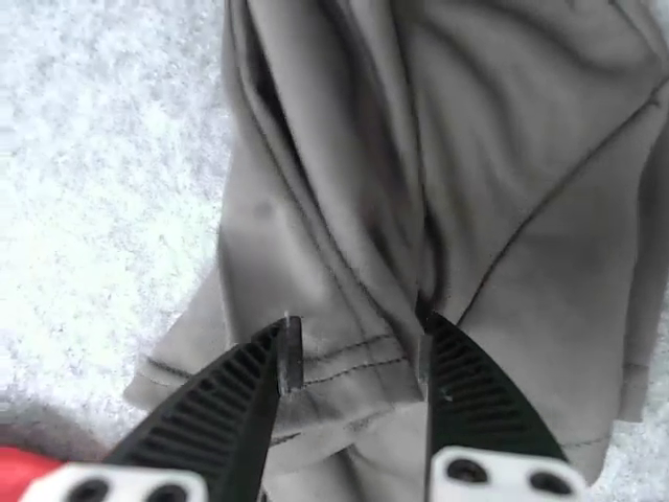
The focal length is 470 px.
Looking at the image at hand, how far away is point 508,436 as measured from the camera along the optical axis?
0.082 meters

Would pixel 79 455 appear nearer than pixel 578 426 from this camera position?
No

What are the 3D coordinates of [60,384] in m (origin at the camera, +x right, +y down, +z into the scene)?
(-0.133, 0.063, 0.230)

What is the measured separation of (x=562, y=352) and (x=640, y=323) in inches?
1.44

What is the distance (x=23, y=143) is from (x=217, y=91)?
0.098 m

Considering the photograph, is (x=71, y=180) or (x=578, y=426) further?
(x=71, y=180)

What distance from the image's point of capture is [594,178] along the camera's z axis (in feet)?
0.468

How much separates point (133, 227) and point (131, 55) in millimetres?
69

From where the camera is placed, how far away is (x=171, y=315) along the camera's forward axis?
0.679ft

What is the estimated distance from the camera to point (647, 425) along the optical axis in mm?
168

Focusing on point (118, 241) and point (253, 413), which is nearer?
point (253, 413)

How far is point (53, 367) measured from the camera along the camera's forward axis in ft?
0.749

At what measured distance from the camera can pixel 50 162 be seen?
20.8 cm

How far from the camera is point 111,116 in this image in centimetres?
19.7

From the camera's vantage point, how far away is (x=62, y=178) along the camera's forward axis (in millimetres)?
208

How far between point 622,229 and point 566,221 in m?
0.016

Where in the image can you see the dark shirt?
[502,157]

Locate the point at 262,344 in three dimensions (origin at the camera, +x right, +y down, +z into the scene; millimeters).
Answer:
(-18, 23, 119)
